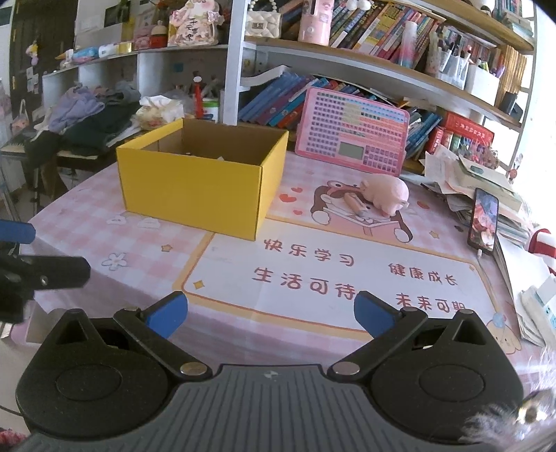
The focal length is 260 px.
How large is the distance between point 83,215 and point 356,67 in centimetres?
93.1

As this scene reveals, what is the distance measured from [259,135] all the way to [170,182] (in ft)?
0.725

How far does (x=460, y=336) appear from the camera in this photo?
2.69 inches

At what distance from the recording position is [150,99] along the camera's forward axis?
0.617 m

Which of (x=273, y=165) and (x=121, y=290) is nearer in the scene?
(x=121, y=290)

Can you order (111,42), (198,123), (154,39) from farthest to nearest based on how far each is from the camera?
(111,42) > (154,39) > (198,123)

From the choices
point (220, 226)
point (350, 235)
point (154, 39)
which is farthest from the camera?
point (154, 39)

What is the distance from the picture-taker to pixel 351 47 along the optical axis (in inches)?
23.51

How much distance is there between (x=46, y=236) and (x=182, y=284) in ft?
0.932

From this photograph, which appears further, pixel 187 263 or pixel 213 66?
pixel 213 66

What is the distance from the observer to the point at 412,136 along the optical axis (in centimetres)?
69.2

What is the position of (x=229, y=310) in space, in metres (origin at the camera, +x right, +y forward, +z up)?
(-0.043, 0.282, -0.089)

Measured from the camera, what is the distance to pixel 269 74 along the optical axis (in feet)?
2.197

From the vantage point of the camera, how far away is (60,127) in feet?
1.994

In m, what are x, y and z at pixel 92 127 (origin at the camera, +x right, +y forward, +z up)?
(-0.510, 0.586, 0.301)

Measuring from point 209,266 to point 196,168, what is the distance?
13.0cm

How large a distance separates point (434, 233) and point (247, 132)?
443 millimetres

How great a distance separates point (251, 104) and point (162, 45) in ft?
1.335

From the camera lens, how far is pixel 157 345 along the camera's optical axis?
0.065 meters

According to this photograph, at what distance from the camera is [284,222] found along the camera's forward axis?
1.428 ft

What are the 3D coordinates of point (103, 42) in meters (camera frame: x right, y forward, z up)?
(-0.856, 0.870, 0.979)

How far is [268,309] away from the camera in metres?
0.289
